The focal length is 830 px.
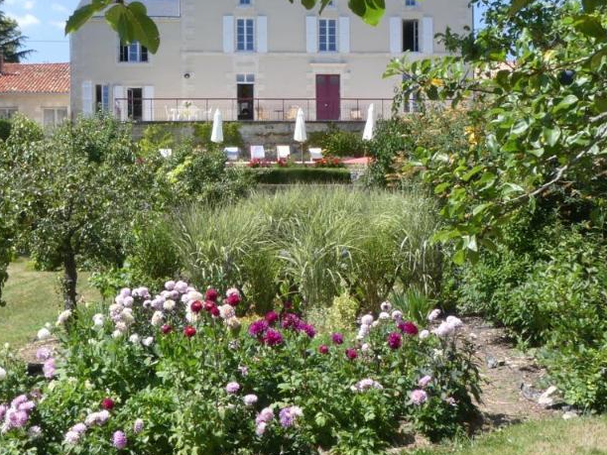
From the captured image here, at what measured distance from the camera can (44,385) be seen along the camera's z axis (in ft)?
16.5

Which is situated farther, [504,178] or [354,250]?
[354,250]

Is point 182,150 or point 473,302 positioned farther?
point 182,150

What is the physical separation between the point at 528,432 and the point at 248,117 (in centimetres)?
3278

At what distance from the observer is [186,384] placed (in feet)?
16.3

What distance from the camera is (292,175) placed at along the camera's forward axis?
23.7 m

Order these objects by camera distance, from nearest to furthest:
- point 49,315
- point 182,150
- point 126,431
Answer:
point 126,431
point 49,315
point 182,150

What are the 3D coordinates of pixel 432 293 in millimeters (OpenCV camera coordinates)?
(1394, 716, 8971)

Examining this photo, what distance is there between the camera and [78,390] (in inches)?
198

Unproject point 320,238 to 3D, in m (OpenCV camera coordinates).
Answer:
(0.19, 0.12, 8.99)

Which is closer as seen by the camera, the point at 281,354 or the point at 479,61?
the point at 479,61

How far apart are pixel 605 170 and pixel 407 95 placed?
81.0 inches

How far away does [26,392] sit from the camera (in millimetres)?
4942

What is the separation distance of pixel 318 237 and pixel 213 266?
1206 mm

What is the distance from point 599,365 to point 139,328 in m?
3.21

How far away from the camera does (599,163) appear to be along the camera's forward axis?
4889 mm

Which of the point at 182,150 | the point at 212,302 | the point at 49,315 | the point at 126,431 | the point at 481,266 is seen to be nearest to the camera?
the point at 126,431

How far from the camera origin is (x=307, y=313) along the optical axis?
8267 mm

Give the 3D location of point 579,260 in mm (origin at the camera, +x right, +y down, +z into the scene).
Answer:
(2479, 293, 7492)

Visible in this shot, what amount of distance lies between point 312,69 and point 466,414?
32520 mm

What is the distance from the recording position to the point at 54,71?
138ft

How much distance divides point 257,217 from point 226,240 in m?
0.69

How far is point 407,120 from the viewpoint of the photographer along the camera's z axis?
1542 centimetres
